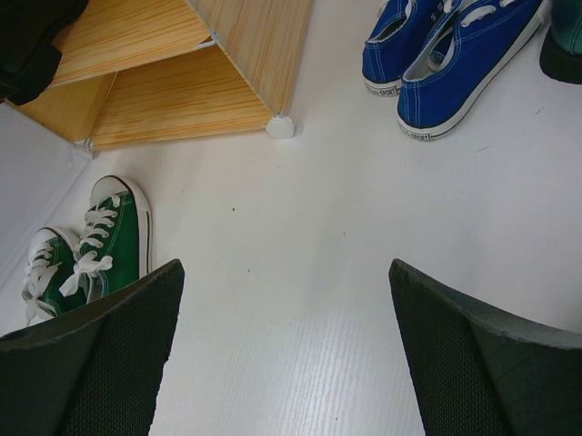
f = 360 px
Input: To tow the white round corner connector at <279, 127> farther from the black shoe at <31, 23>, which way should the robot drag it, left or right?
Output: right
Input: Coming at the blue sneaker at <486, 31> from the same side as the green sneaker at <114, 249>: is that the left or right in the camera image?
Output: left
Input: If the black shoe should be pushed toward the blue sneaker at <486, 31>, do the fingers go on its right or left side in the camera image?
Output: left
Input: Suppose a light puff of air blows the white round corner connector slightly toward the camera's left. Do the white round corner connector and the green sneaker at <114, 249> end up closer together or further apart?
Output: closer together
